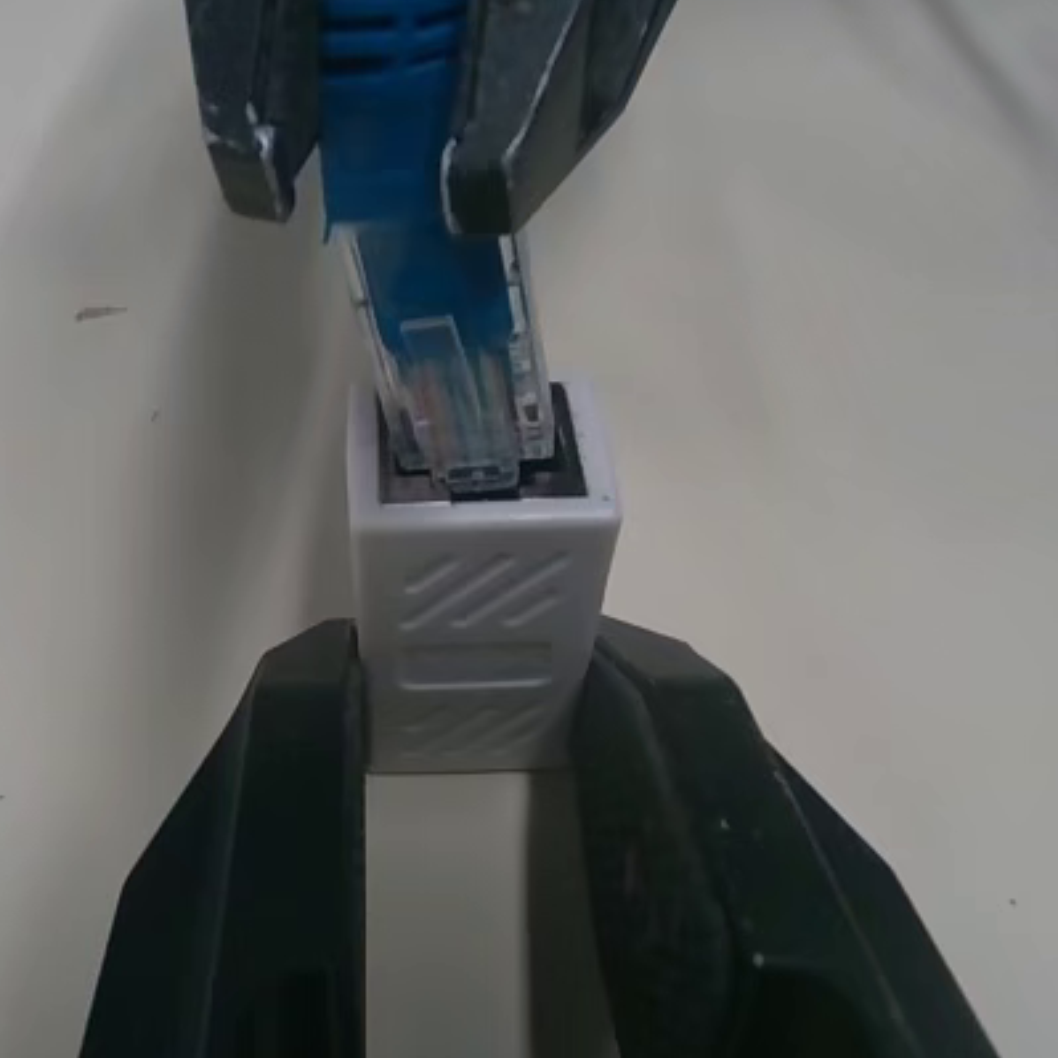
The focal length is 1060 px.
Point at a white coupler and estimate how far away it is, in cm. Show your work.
Location: (473, 616)
Endpoints: (355, 587), (607, 571)
Size in pixels = sqrt((607 - 355)^2 + (587 - 571)^2) = 253 px
Real size ≈ 1.9 cm
Depth = focal length * real size / size in pixels = 1060 * 1.9 / 253 = 8.0 cm
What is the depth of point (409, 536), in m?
0.08
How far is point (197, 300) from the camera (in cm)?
14.9
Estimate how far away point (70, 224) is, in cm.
16.1
